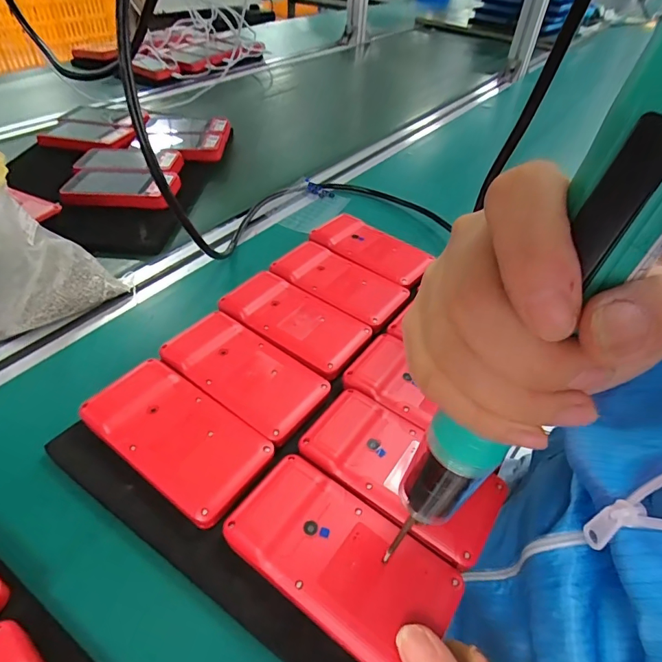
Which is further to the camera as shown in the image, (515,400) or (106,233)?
(106,233)

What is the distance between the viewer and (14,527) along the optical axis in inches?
10.06

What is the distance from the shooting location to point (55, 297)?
37.3 cm

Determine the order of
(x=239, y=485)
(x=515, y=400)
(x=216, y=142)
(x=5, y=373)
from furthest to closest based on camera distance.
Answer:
(x=216, y=142), (x=5, y=373), (x=239, y=485), (x=515, y=400)

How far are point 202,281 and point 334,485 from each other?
24.7cm

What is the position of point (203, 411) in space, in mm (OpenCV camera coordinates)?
(-84, 53, 292)

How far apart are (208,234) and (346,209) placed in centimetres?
17.3

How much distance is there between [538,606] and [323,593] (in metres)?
0.131

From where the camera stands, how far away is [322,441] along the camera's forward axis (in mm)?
279

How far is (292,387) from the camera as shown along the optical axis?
1.020ft

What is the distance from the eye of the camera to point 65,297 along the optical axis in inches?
14.80

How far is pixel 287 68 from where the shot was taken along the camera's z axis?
1.153m

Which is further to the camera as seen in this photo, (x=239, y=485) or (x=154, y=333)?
(x=154, y=333)

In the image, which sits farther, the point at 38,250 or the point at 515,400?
the point at 38,250

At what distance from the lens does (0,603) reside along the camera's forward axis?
210mm

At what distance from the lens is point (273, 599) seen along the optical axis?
0.742 ft

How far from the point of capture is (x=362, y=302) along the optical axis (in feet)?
1.249

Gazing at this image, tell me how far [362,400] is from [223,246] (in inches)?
10.35

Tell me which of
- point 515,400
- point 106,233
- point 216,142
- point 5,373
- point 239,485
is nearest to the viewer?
point 515,400

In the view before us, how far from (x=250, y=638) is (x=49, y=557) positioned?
12.1cm

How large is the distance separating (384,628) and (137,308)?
315 millimetres

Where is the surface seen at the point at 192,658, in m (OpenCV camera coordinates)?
(-0.068, 0.161, 0.217)

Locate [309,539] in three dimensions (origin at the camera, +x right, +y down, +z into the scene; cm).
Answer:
(-1.2, 11.1, 23.6)
